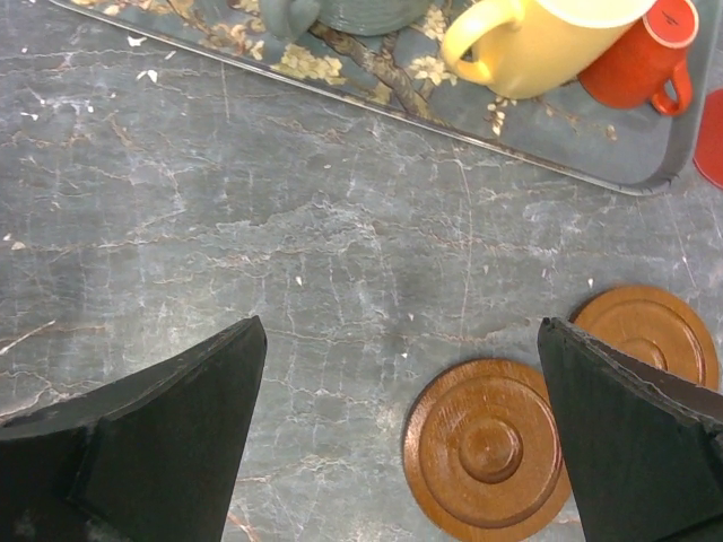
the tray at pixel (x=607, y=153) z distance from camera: 32 cm
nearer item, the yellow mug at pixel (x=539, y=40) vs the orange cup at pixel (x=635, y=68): the yellow mug
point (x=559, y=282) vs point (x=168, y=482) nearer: point (x=168, y=482)
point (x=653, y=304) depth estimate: 30 cm
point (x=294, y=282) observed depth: 30 cm
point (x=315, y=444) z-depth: 29 cm
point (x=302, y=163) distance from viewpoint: 31 cm
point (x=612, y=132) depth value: 32 cm
